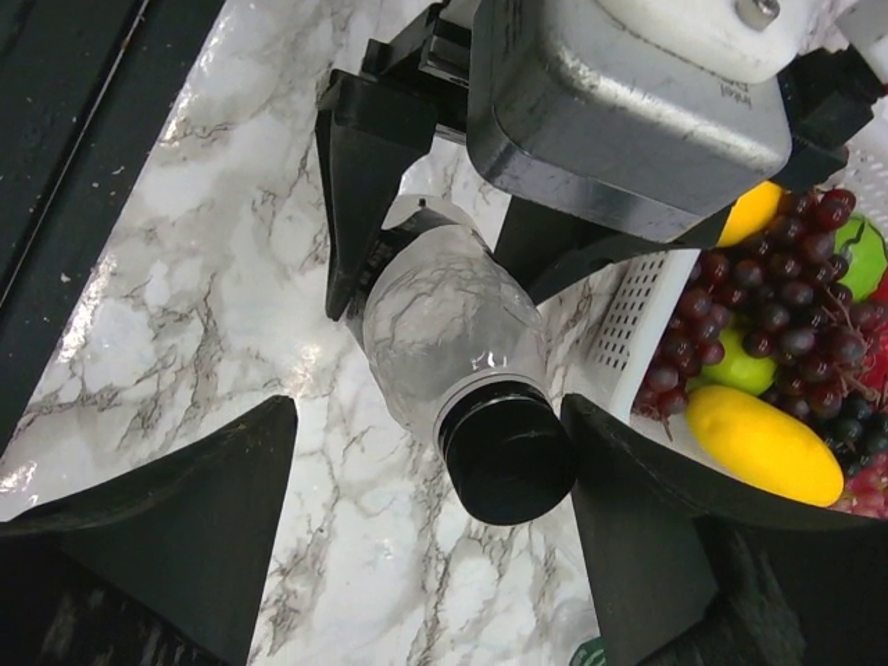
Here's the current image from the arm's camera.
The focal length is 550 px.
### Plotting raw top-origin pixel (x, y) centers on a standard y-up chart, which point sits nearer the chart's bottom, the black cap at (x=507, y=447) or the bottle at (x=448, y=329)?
The bottle.

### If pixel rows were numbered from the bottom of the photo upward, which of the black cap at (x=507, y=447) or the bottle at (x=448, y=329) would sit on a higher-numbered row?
The bottle.

